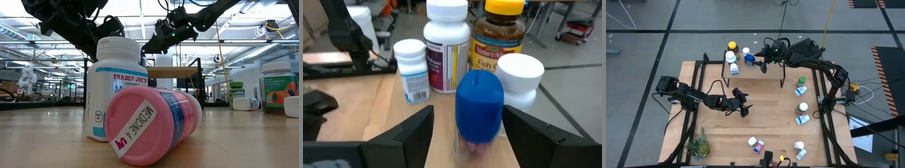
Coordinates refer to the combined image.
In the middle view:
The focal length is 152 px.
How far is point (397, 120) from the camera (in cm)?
20.7
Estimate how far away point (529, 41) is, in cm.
273.4
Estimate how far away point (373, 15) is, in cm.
219.9
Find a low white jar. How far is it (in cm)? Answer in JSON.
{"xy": [519, 76], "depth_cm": 13.5}
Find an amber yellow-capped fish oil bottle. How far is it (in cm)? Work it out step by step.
Position in the image: (499, 34)
Edges: (472, 33), (523, 37)
Span in pixels = sqrt((523 - 472)^2 + (37 - 33)^2) = 51 px
True span: about 6.6 cm
Distance from the camera = focal length * true span / span in pixels = 152 * 6.6 / 51 = 19.7 cm
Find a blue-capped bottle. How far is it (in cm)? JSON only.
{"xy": [479, 105], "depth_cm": 11.0}
